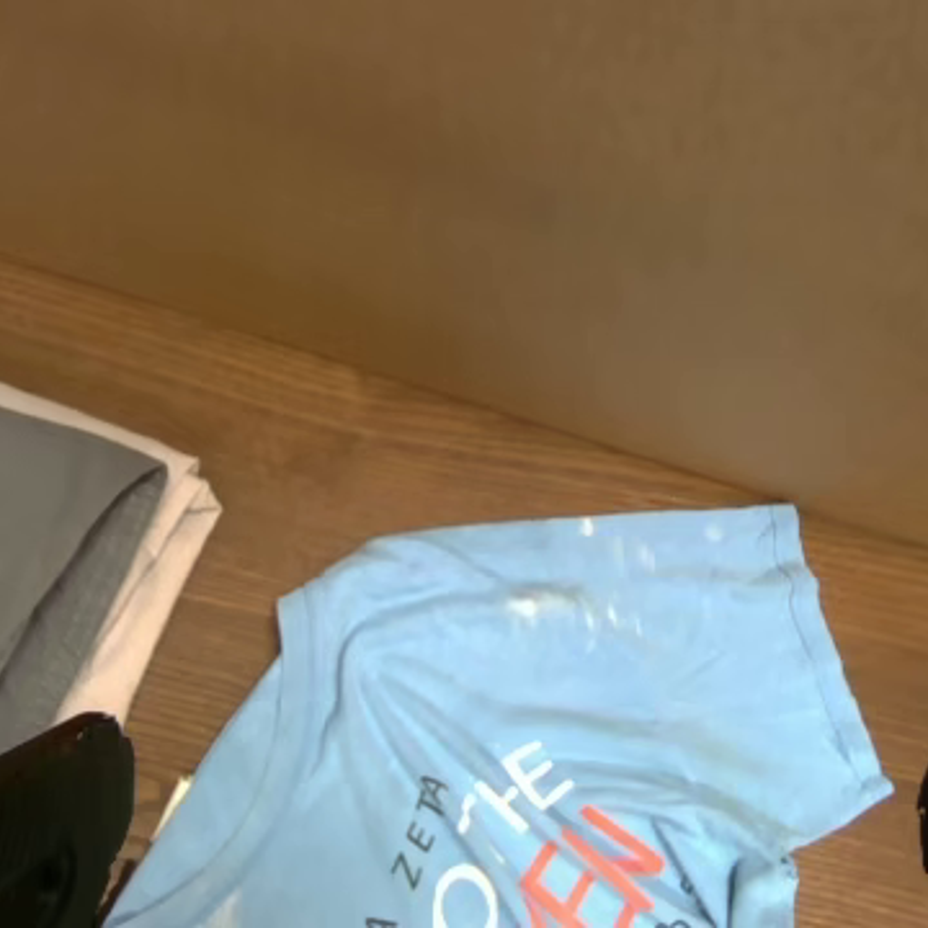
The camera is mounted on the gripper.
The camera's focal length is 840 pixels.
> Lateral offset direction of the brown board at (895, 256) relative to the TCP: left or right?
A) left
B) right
B) right
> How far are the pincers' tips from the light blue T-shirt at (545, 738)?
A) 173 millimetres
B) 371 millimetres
B) 371 millimetres
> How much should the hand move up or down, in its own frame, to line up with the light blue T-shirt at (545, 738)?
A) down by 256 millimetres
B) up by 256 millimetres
A) down by 256 millimetres
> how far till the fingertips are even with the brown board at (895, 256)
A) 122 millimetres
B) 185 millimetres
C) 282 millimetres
C) 282 millimetres
